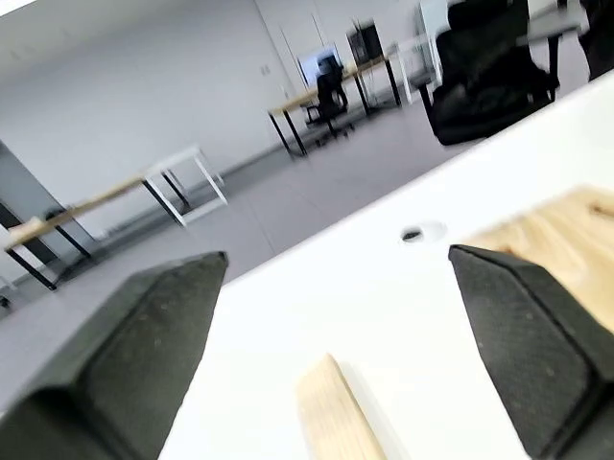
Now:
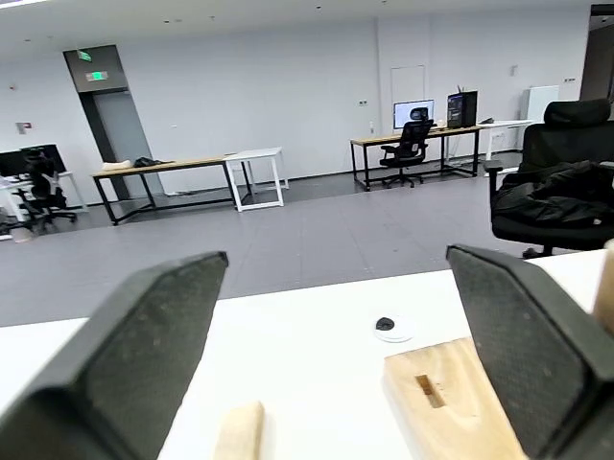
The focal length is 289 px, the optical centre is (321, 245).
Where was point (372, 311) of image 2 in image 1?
[392, 230]
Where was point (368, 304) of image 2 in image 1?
[383, 226]
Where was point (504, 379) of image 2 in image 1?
on the gripper
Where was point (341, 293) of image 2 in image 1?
[349, 229]
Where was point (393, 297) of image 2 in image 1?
[404, 210]
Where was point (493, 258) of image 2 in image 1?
on the gripper
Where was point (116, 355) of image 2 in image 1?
on the gripper
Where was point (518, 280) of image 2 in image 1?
on the gripper
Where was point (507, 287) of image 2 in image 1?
on the gripper
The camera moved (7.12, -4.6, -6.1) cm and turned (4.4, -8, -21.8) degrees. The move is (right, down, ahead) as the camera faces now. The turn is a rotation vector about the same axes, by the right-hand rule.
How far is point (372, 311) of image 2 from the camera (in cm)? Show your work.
In image 1: (392, 230)
Lens distortion: small
With the camera's turn undone = (392, 230) rotated by (-4.4, 8, 21.8) degrees = (432, 288)
Parallax in x = 432 − 372 = 60 px
Pixels from centre = 432 − 321 = 111 px
Depth = (focal length × move right − pixels from centre × move ahead) / parallax = (289 × 7.12 − 111 × (-6.1)) / 60 = (2057.68 − (-677.1)) / 60 = 2734.78 / 60 = 45.6 cm
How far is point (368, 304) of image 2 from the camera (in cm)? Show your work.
In image 1: (383, 226)
Lens distortion: small
With the camera's turn undone = (383, 226) rotated by (-4.4, 8, 21.8) degrees = (424, 281)
Parallax in x = 424 − 368 = 56 px
Pixels from centre = 424 − 321 = 103 px
Depth = (focal length × move right − pixels from centre × move ahead) / parallax = (289 × 7.12 − 103 × (-6.1)) / 56 = (2057.68 − (-628.3)) / 56 = 2685.98 / 56 = 48.0 cm
